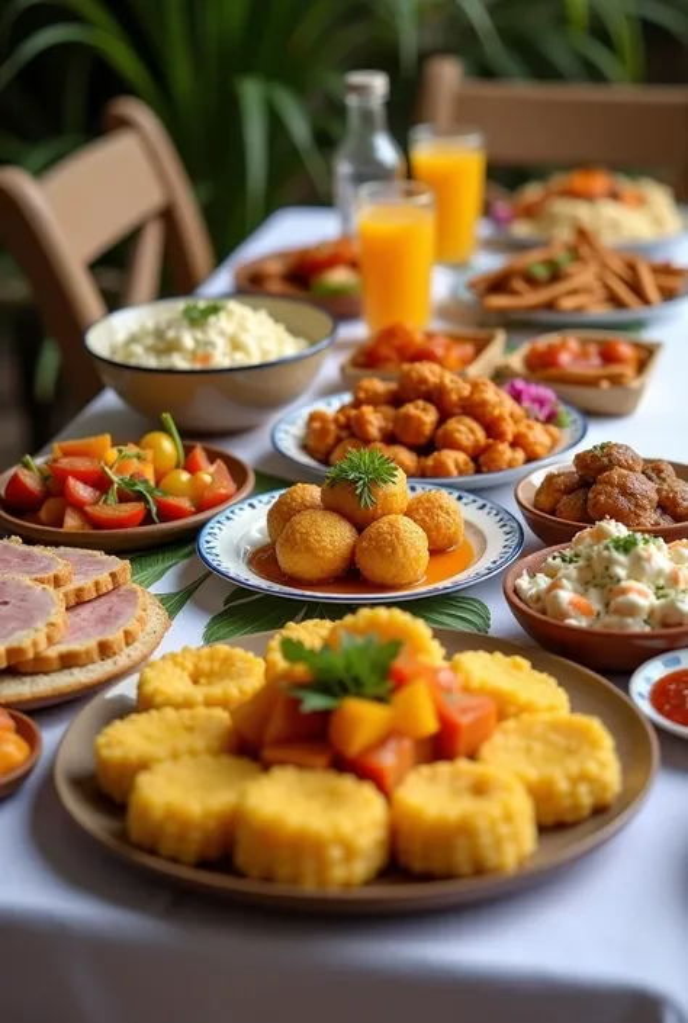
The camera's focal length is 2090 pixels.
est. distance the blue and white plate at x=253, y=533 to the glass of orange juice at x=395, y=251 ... 0.5 metres.
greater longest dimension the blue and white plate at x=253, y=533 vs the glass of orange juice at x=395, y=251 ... The blue and white plate.
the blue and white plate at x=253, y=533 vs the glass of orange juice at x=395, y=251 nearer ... The blue and white plate.
